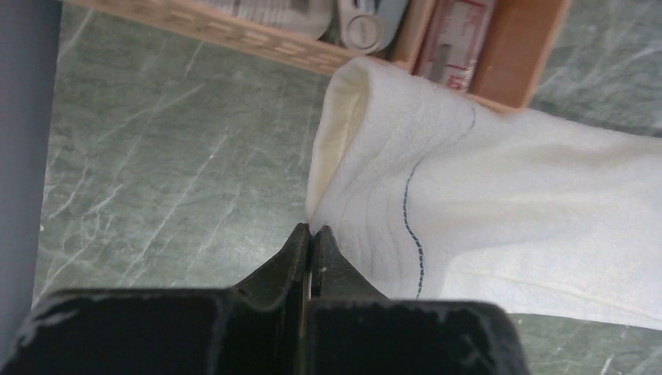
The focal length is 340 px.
What's the camera's distance to the nubby terry-cloth cream towel @ x=507, y=202? (in centimeters) No need to be exact. Digits only.
=> 24
Can you tell how far the spot at x=631, y=281 is from the camera? (in centimeters) No need to be exact. Digits only.
=> 27
Measure how far the spot at x=400, y=255 and the nubby terry-cloth cream towel @ x=507, y=202 are from each other. (in centimeters) No need to be exact. Digits only.
=> 10
In the actual world, the spot at x=169, y=195 is how far from the spot at x=481, y=310? (in centimeters) No need to be exact. Digits only.
=> 28
distance camera the spot at x=461, y=126
(in centimeters) No need to be exact. Digits only.
=> 20
Estimate how far from the lens the spot at x=169, y=195 is. (in centimeters) No need to be exact. Digits only.
=> 27
